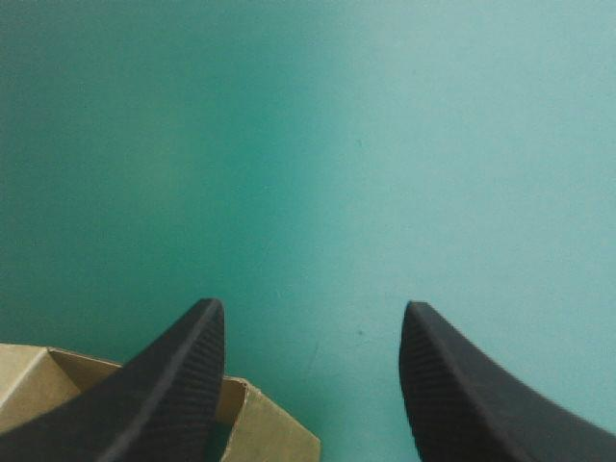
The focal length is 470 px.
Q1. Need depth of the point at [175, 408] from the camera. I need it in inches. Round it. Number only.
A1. 3

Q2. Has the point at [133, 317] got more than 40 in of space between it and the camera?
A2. No.

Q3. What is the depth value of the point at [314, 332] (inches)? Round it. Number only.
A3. 15

